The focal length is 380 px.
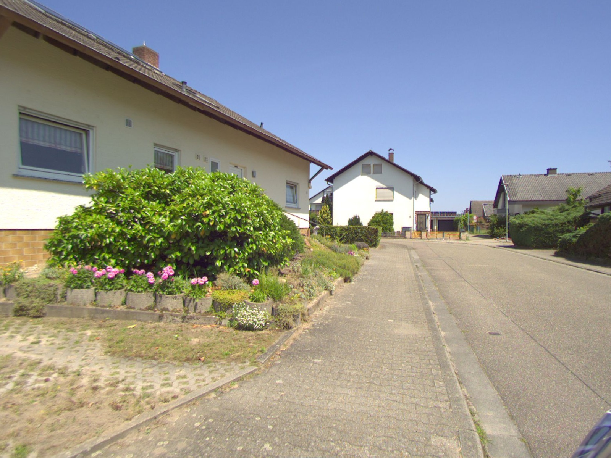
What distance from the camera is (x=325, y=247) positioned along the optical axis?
12748mm

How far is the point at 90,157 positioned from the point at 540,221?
78.9 ft

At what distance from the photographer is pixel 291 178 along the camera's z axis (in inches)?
655

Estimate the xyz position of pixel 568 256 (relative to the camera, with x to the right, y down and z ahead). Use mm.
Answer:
(12443, 1244, 17646)

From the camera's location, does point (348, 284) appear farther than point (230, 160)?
No

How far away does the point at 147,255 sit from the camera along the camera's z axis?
18.7 feet

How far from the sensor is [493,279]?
33.3 feet

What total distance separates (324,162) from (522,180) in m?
33.6

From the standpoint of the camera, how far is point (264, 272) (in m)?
5.53

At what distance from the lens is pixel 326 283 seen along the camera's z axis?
7.54 meters

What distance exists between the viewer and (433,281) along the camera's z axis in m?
10.2

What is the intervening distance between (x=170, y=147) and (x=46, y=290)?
17.9ft

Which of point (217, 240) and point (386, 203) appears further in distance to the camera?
point (386, 203)

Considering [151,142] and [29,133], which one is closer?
[29,133]

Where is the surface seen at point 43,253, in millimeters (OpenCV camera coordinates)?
(-4396, 401, 6484)

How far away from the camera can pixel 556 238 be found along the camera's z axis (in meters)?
22.6

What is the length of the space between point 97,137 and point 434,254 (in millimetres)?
15474

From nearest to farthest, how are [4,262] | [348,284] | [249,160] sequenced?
[4,262] < [348,284] < [249,160]

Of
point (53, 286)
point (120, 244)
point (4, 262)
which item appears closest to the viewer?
point (53, 286)

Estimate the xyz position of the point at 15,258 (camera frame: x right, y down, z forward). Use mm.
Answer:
(-4851, 474, 6465)

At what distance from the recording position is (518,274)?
36.3 feet

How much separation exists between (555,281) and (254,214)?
8159 mm

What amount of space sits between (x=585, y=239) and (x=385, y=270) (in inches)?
427
